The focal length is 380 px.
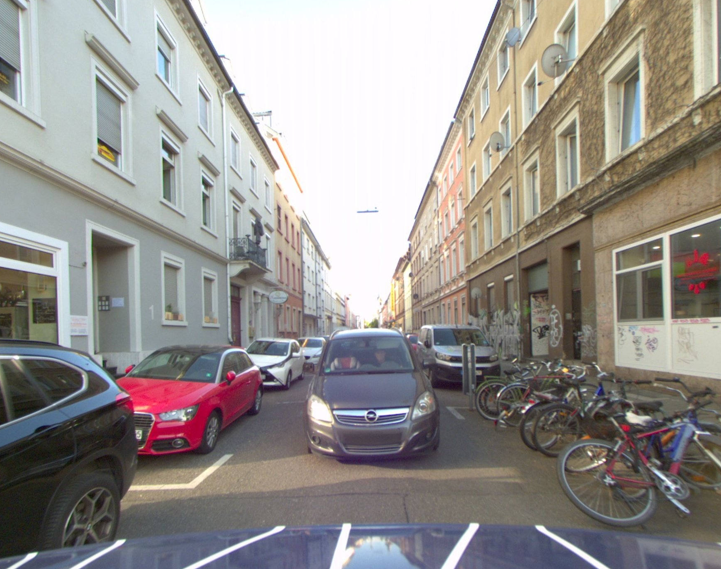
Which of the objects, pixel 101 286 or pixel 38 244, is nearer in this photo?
pixel 38 244

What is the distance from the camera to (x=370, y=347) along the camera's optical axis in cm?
580

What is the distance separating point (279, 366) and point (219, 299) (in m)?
5.75

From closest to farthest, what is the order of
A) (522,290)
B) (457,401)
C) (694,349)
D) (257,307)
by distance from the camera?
1. (694,349)
2. (457,401)
3. (522,290)
4. (257,307)

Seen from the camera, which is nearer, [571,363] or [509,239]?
[571,363]

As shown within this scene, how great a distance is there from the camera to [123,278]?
9.41 m

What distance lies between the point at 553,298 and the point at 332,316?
147 ft

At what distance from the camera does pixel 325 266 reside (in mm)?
51219

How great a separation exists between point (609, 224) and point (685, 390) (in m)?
4.25

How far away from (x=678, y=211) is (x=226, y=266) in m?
14.1

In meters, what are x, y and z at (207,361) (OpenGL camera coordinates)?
(-2.53, -1.28, -6.01)

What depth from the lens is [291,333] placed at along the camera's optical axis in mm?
27229

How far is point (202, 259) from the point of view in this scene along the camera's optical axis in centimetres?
1349

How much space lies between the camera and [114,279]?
30.8 feet

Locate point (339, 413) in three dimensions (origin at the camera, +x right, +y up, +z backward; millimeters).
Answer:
(-257, -1549, -4316)

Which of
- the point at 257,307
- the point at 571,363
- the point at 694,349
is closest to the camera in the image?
the point at 694,349

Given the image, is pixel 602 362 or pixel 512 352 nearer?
pixel 602 362

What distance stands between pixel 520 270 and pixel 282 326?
15.8 metres

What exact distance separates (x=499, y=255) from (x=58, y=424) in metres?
17.8

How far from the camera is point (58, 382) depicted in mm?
2497

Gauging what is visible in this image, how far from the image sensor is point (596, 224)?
1019 centimetres

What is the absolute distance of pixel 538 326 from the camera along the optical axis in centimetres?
1486

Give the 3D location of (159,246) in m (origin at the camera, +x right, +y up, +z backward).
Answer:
(-5.71, 1.02, -10.70)
